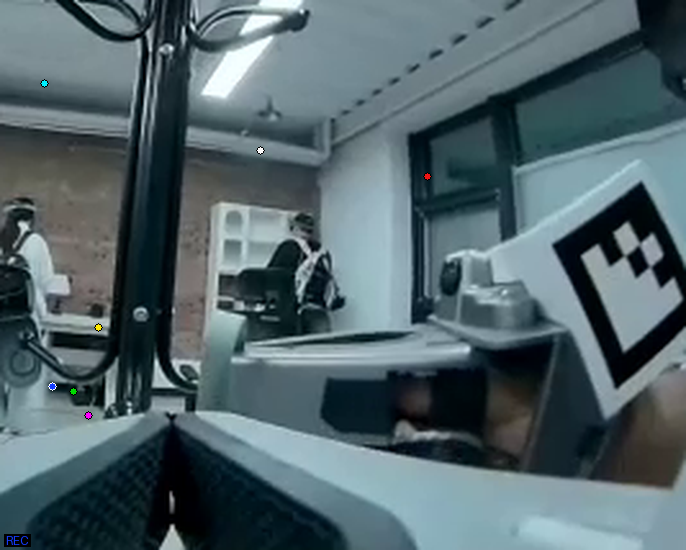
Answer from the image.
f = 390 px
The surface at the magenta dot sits 2.51 meters from the camera.
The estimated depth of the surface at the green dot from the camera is 2.72 meters.
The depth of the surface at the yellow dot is 2.65 meters.
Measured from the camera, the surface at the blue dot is 2.77 meters away.
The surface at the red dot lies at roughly 3.79 meters from the camera.
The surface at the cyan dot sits 2.52 meters from the camera.
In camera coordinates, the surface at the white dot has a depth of 3.81 meters.
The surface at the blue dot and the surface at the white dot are 3.11 meters apart.
